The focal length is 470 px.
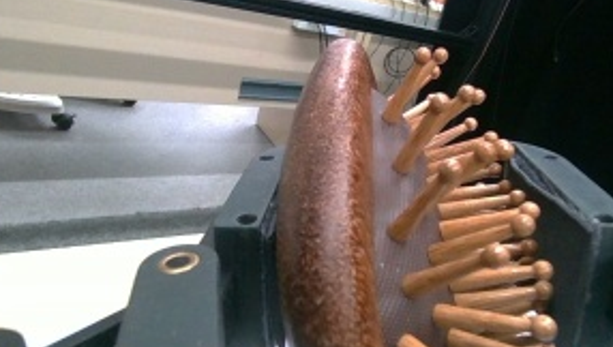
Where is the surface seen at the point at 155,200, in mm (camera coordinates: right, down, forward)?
(-445, 78, 1446)

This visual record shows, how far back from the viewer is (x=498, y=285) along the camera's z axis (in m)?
0.083

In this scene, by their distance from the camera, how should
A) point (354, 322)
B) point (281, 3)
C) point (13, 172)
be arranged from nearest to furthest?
point (354, 322) → point (281, 3) → point (13, 172)

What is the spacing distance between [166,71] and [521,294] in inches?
51.83

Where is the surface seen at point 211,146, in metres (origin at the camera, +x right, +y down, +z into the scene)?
(-0.357, -0.104, 1.820)

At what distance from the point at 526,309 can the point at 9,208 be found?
1.434 metres

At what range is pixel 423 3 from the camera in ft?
4.968

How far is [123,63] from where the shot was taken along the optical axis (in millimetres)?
1234

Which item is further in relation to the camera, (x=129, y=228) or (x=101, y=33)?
(x=129, y=228)

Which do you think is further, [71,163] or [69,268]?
[71,163]

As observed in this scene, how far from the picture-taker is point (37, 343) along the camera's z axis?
0.895 feet

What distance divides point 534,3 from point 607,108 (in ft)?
1.163

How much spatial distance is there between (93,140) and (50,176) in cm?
25.7

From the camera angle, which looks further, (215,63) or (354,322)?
(215,63)

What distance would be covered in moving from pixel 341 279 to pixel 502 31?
4.448 ft

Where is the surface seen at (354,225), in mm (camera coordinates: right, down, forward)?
(7, 8, 68)

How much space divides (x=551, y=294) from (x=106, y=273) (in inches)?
12.53

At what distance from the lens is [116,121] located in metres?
1.817

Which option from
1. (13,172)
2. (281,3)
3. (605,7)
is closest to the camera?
(281,3)

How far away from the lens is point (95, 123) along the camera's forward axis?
1.768 metres

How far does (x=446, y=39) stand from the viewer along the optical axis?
122.7 cm

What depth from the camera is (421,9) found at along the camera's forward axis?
1.480m

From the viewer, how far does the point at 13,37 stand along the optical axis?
43.44 inches
